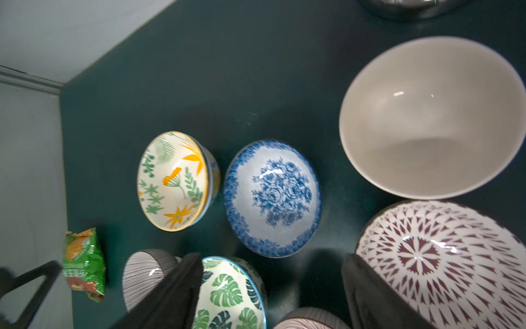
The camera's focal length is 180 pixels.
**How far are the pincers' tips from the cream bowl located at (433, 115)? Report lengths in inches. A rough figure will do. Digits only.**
8

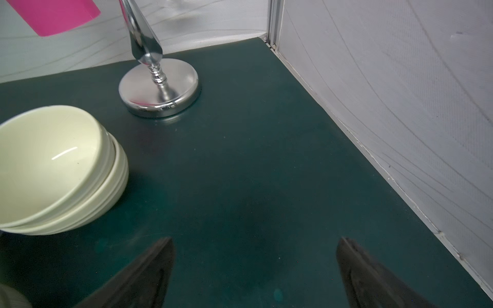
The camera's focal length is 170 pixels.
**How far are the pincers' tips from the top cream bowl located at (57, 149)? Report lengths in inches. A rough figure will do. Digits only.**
10

